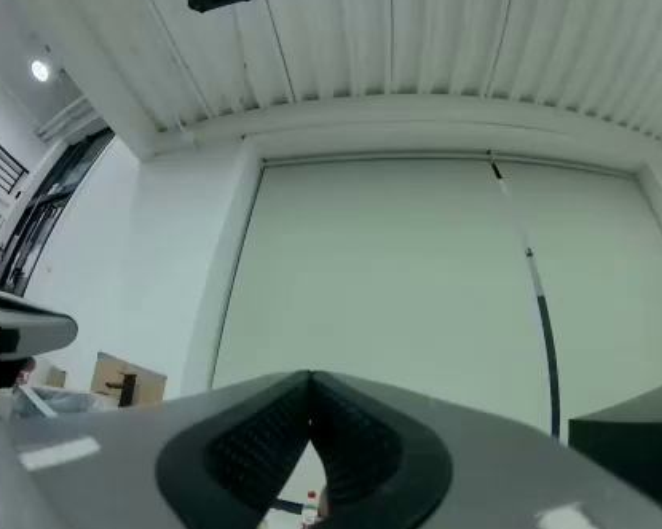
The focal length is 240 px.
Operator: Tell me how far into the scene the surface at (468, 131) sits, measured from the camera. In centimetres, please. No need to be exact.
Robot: About 144 centimetres
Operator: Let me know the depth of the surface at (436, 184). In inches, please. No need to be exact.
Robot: About 58 inches
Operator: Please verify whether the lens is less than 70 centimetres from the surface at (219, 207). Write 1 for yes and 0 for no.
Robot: 0
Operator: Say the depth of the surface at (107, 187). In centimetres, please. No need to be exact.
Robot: About 177 centimetres
